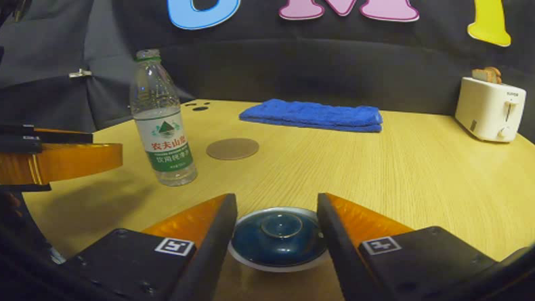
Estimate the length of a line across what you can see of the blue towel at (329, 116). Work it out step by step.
Actual size ≈ 36.7 cm
Endpoints: (245, 110), (381, 120)
Size in pixels = √((381 − 245)² + (120 − 110)²) = 136 px
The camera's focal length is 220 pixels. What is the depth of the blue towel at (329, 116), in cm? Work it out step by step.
Depth = focal length × actual size ÷ size in pixels = 220 × 36.7 ÷ 136 = 59.4 cm
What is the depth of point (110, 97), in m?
0.75
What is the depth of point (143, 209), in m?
0.23
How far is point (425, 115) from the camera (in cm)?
55.8
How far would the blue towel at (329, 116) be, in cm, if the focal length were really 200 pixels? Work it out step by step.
Depth = focal length × actual size ÷ size in pixels = 200 × 36.7 ÷ 136 = 54.0 cm
